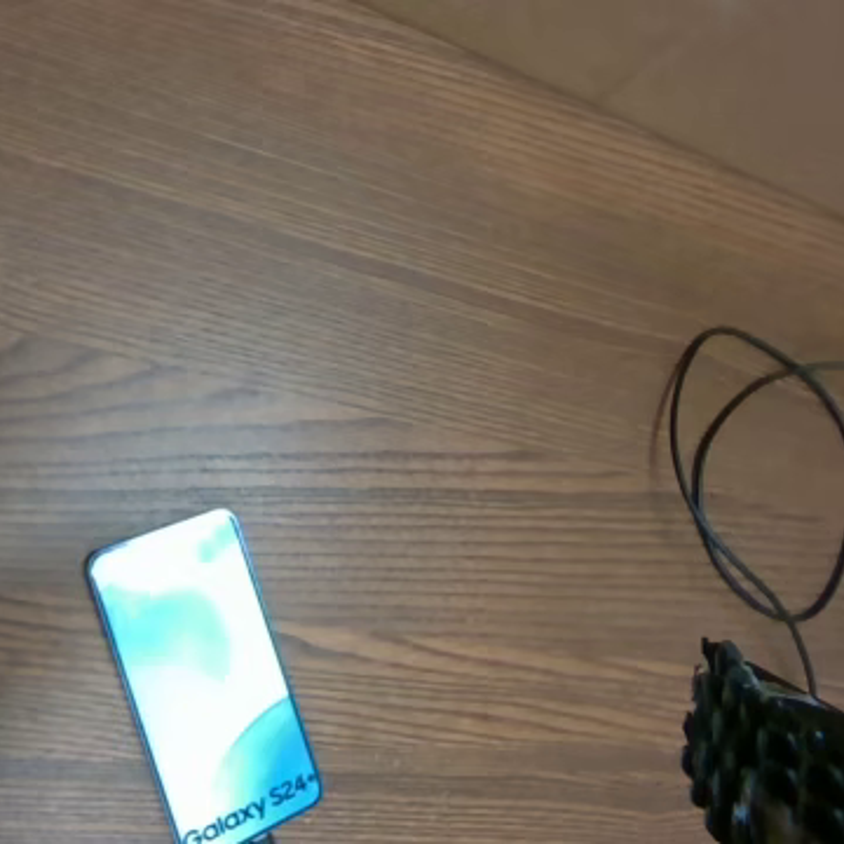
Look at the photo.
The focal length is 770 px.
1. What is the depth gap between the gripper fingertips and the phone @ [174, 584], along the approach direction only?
228 millimetres ahead.
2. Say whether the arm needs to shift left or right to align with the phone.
Looks like left.
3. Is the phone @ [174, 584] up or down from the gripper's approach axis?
It's down in the gripper's frame.
